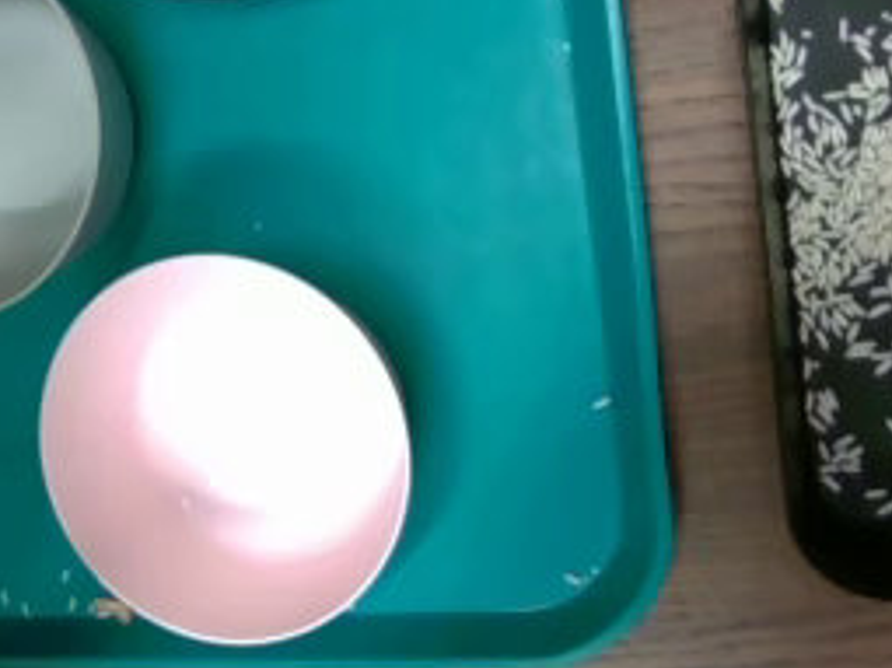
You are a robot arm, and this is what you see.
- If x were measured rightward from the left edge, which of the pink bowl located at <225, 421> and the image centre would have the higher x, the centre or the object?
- The centre
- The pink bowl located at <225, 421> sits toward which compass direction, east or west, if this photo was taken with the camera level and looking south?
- East
